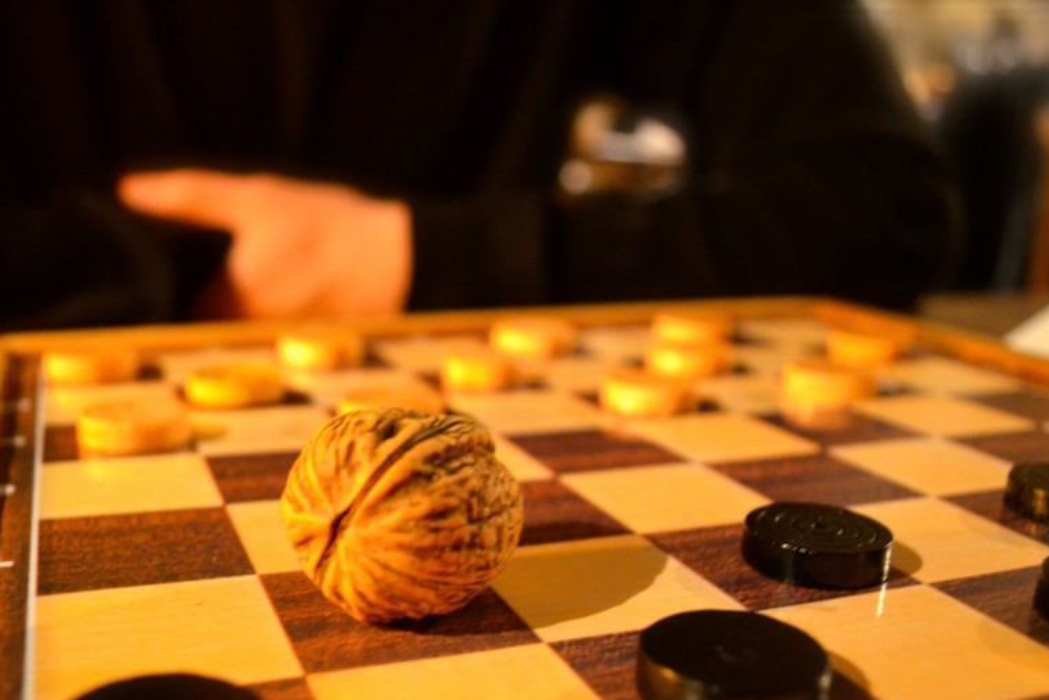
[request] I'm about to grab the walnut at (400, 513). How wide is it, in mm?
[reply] 36 millimetres
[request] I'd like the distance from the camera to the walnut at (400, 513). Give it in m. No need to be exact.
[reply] 0.21 metres
